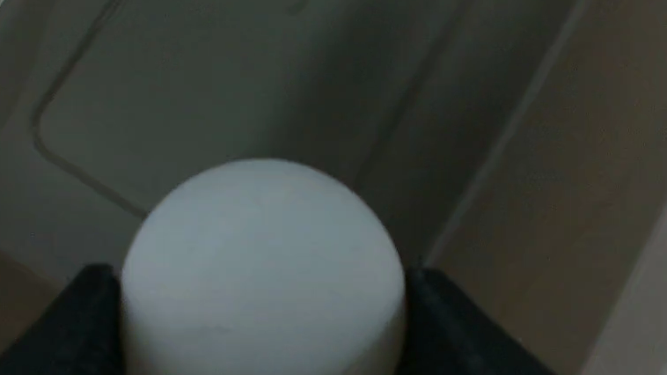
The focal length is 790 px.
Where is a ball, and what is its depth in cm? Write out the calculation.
Location: (265, 275)
Edges: (123, 297), (403, 297)
Size in the image = 403 − 123 = 280 px
Actual size ≈ 3.6 cm
Depth = focal length × actual size ÷ size in the image = 790 × 3.6 ÷ 280 = 10.2 cm
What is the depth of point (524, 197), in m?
0.22
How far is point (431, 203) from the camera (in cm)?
24.7
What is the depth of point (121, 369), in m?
0.12
